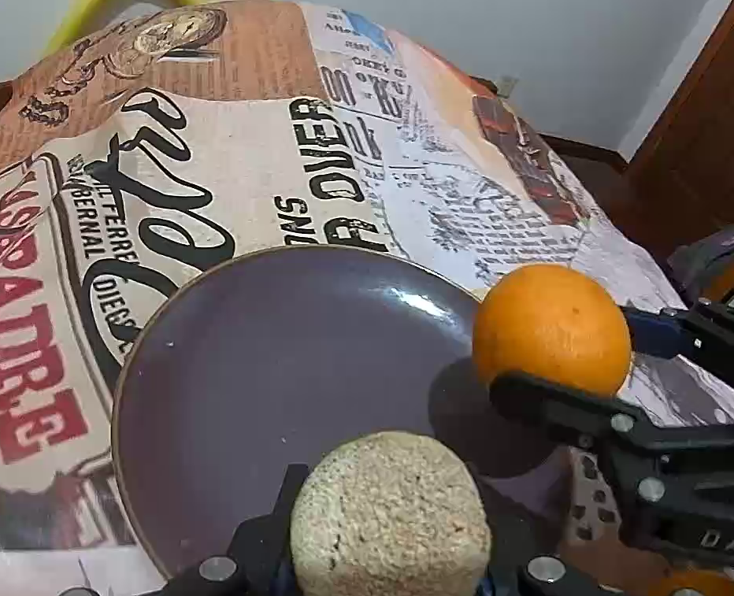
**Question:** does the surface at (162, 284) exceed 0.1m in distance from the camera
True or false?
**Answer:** true

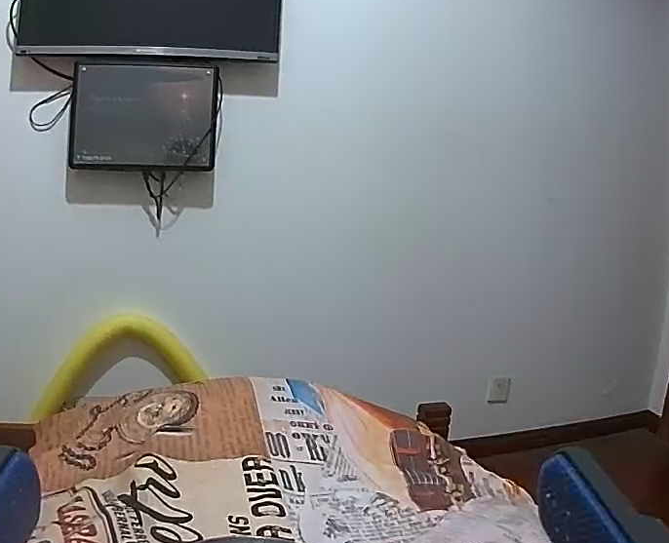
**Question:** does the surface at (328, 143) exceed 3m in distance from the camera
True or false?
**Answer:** false

